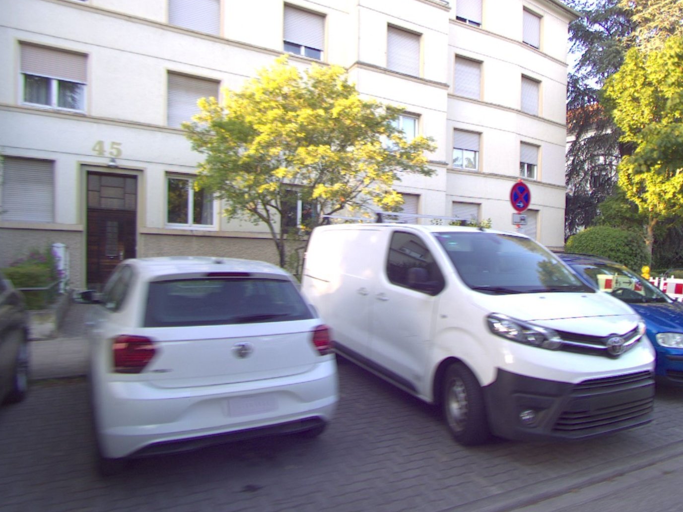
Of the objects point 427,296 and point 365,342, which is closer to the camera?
point 427,296

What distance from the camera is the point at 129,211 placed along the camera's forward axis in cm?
1539

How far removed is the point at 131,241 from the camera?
1538 cm

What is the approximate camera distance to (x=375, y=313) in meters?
5.26

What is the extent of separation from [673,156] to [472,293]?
8.35 meters

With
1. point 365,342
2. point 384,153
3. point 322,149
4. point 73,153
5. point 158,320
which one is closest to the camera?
point 158,320

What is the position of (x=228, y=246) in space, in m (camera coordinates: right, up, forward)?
(-3.64, 0.30, 16.30)

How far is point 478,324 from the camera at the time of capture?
3836 mm

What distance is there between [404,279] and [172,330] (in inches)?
86.6

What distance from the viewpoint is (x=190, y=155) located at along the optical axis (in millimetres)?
15746

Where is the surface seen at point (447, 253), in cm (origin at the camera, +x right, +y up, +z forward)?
(98, 2, 442)

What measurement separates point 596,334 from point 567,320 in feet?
0.93

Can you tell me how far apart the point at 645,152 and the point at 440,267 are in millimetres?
7984

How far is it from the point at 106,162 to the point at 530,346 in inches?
558

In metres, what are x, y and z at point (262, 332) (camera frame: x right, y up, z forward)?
(-0.55, -0.51, 3.45)

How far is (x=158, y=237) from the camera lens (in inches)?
605

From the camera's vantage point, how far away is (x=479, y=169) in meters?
21.0

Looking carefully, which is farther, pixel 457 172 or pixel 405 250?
pixel 457 172

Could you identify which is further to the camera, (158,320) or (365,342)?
(365,342)

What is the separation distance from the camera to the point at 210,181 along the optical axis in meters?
11.6

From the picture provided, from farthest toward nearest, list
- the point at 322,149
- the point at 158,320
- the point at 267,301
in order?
the point at 322,149
the point at 267,301
the point at 158,320

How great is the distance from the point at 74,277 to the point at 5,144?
147 inches

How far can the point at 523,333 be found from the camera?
358 centimetres
